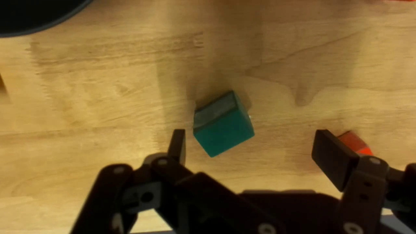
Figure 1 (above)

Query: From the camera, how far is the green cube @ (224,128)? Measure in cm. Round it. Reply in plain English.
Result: The camera sees the green cube @ (224,128) at a depth of 18 cm.
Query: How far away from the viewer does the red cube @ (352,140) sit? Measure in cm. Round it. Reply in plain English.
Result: Along the camera's viewing axis, the red cube @ (352,140) is 22 cm out.
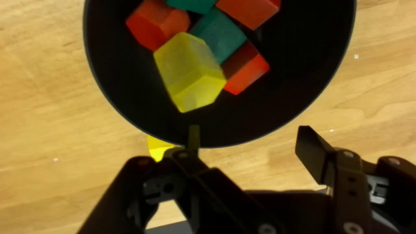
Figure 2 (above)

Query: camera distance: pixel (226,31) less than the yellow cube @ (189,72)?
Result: no
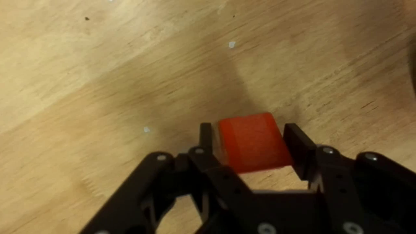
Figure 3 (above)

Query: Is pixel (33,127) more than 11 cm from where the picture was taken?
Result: yes
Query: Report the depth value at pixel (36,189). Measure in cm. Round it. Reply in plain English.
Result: Along the camera's viewing axis, pixel (36,189) is 17 cm out.
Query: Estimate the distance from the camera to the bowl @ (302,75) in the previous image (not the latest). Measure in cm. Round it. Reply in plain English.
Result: Relative to the camera, the bowl @ (302,75) in the previous image (not the latest) sits at a depth of 20 cm.
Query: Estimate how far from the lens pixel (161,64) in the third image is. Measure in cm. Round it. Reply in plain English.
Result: Pixel (161,64) in the third image is at a depth of 16 cm.
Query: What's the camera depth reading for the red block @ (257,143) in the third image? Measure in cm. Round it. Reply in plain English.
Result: The red block @ (257,143) in the third image has a depth from the camera of 16 cm.
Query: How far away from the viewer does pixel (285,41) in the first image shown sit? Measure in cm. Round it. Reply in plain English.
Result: The estimated depth of pixel (285,41) in the first image shown from the camera is 18 cm.
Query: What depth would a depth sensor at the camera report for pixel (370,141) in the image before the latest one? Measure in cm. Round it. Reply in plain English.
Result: Relative to the camera, pixel (370,141) in the image before the latest one sits at a depth of 34 cm.
